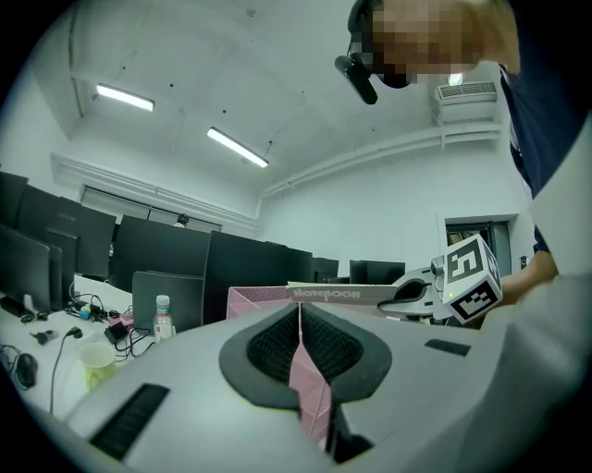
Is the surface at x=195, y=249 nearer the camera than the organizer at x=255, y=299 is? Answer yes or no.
No.
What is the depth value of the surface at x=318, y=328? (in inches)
~3.1 inches.
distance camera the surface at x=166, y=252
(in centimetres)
~54.4 centimetres.
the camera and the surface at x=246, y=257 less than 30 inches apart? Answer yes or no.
Yes.
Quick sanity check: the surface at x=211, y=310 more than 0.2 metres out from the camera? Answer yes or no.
Yes.
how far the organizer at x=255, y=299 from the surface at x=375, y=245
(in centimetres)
~207.5 centimetres.
